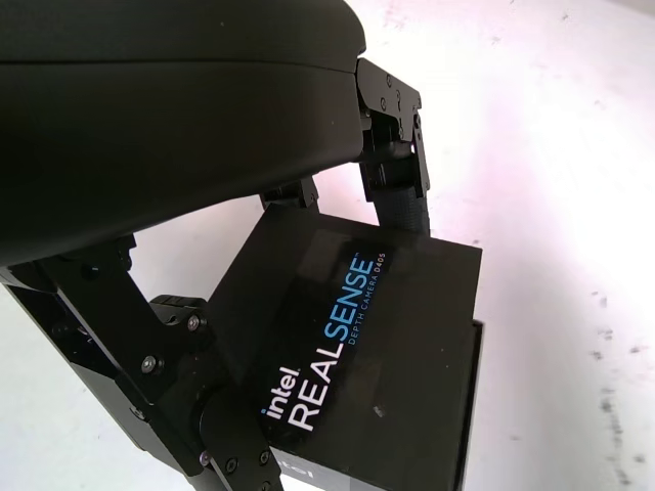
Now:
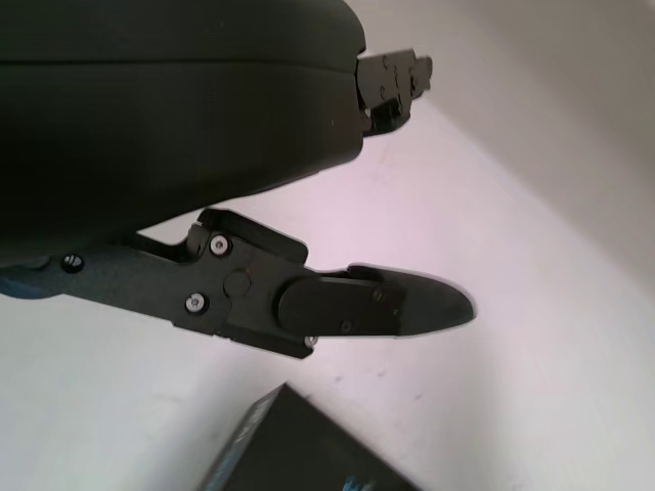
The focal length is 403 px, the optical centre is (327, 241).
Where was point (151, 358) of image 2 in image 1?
[208, 278]
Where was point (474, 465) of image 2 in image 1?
[551, 308]
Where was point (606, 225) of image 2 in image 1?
out of view
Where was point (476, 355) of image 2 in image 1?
[540, 201]
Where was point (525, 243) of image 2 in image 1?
[589, 61]
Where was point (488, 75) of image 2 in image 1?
out of view
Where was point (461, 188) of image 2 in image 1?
[492, 24]
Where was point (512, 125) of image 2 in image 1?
out of view
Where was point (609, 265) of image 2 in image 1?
out of view
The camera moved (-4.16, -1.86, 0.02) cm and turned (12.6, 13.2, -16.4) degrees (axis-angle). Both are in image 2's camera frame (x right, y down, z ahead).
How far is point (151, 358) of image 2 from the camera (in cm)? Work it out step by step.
In image 1: (208, 278)
Lens distortion: small
Without the rotation = (208, 278) rotated by (-12.6, -13.2, 16.4) degrees = (71, 323)
Shift in x = 71 - 151 = -80 px
Pixels from centre = 71 - 327 = -256 px
Depth = (focal length * move right - pixels from centre * move ahead) / shift = (403 * (-4.16) - (-256) * 0.02) / (-80) = (-1676.48 - (-5.12)) / (-80) = -1671.36 / (-80) = 20.9 cm
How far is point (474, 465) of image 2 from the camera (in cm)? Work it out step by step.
In image 1: (551, 308)
Lens distortion: small
Without the rotation = (551, 308) rotated by (-12.6, -13.2, 16.4) degrees = (415, 441)
Shift in x = 415 - 474 = -59 px
Pixels from centre = 415 - 327 = 88 px
Depth = (focal length * move right - pixels from centre * move ahead) / shift = (403 * (-4.16) - 88 * 0.02) / (-59) = (-1676.48 - 1.76) / (-59) = -1678.24 / (-59) = 28.4 cm
